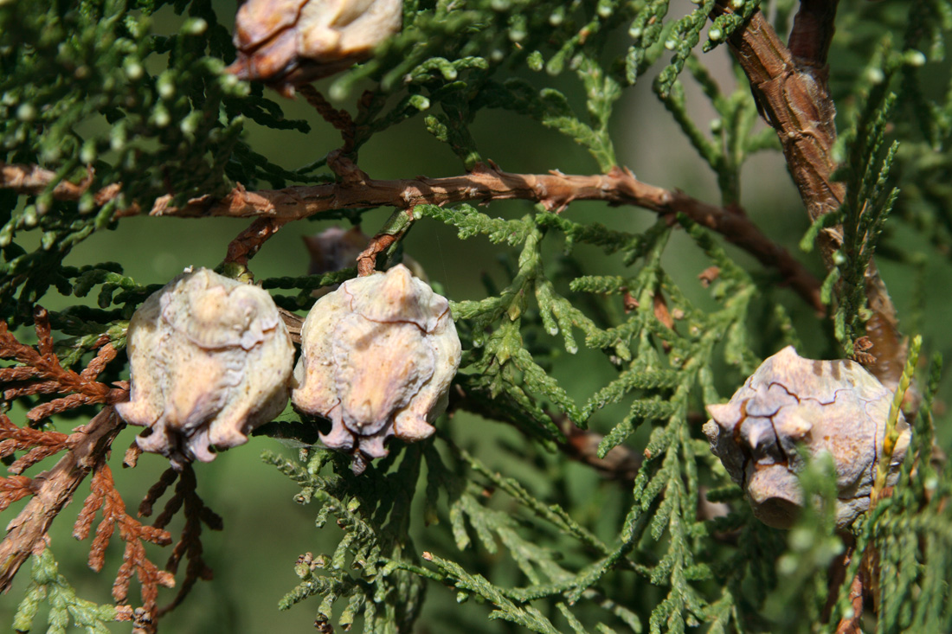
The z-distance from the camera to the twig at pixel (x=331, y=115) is 3.3 in.
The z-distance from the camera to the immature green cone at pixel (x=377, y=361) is 2.9 in.
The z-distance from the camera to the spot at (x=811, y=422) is 3.0 in.
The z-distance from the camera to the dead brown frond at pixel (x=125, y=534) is 3.4 in.
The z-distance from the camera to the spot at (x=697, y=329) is 4.2 in.
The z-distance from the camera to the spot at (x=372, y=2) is 2.8 in.
